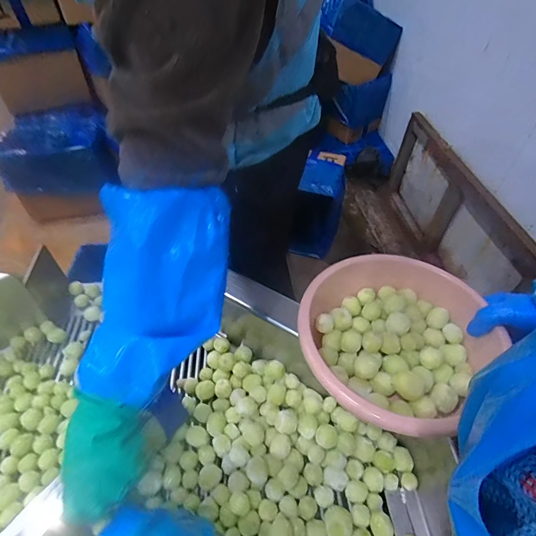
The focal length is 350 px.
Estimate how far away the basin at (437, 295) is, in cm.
44.4
